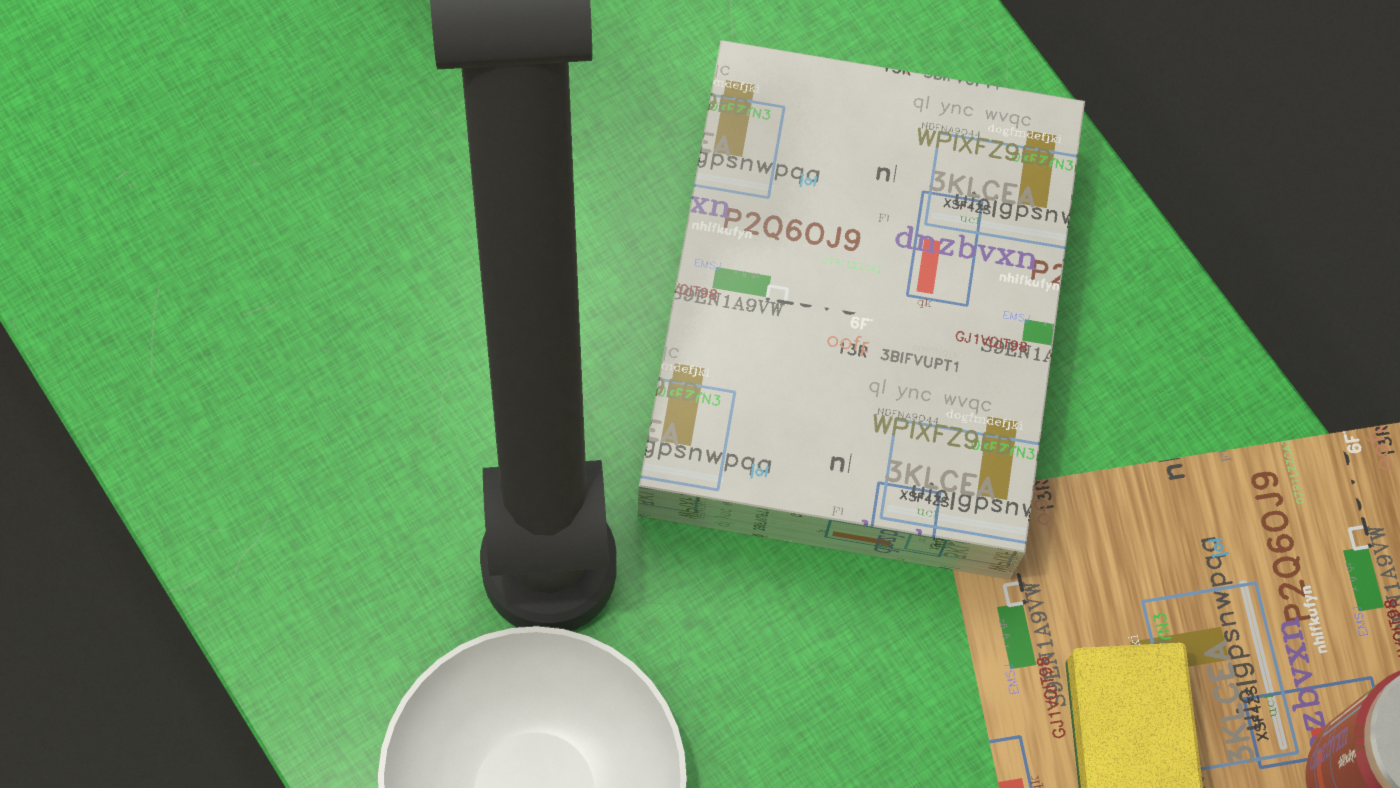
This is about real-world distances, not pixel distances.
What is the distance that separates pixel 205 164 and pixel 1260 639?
64.5cm

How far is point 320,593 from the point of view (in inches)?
56.39

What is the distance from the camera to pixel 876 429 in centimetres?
141.3

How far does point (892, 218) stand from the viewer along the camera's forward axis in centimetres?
145.3

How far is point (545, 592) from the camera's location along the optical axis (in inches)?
55.13

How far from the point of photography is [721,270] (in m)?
1.44

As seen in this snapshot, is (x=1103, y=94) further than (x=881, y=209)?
Yes

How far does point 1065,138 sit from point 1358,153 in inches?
33.36

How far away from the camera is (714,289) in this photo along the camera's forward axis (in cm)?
143.6

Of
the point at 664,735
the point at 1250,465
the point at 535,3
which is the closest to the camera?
the point at 535,3

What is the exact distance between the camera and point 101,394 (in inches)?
57.64

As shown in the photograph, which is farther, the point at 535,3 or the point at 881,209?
the point at 881,209

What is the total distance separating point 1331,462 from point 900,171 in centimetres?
28.9

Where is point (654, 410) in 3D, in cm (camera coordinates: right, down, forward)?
(-2.4, 0.9, 141.2)

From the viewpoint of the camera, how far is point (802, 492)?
4.595 ft

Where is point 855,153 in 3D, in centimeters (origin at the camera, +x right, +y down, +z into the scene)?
(8.6, -13.2, 146.4)

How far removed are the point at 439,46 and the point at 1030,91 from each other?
0.61m
